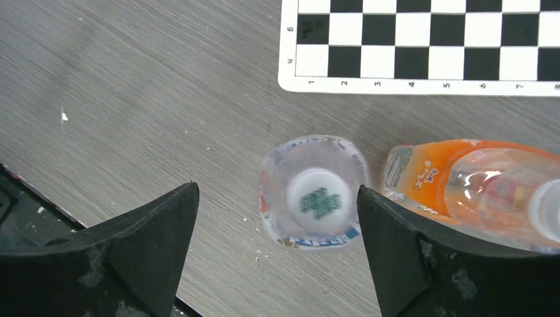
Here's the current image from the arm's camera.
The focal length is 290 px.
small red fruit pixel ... can't see any small red fruit
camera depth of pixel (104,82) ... 36 centimetres
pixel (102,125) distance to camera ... 36 centimetres
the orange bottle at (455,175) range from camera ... 17 centimetres
